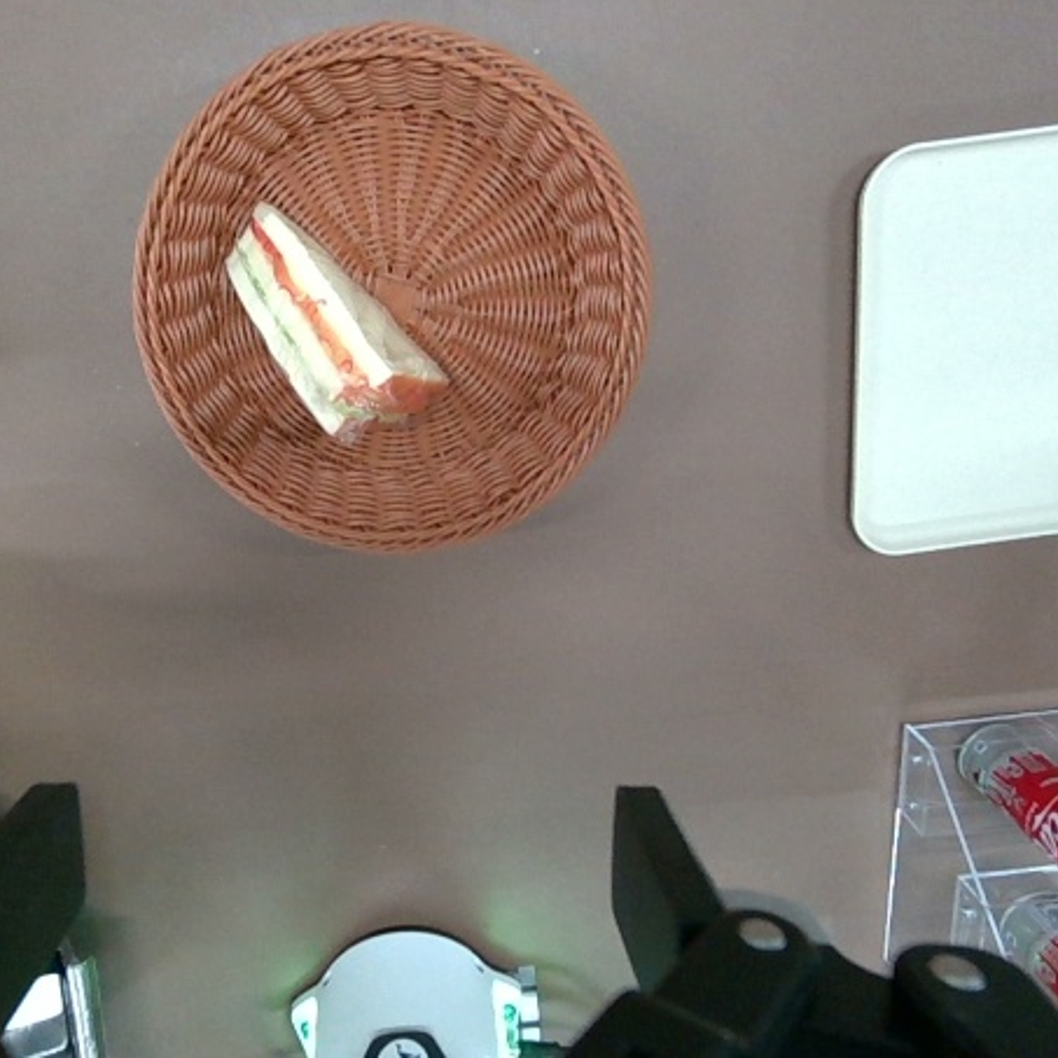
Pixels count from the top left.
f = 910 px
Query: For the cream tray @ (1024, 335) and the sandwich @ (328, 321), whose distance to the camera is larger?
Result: cream tray
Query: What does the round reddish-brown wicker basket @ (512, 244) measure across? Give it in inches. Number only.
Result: 11
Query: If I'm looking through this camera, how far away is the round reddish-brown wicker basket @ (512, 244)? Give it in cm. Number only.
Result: 54
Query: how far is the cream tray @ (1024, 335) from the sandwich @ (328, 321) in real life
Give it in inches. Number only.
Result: 18
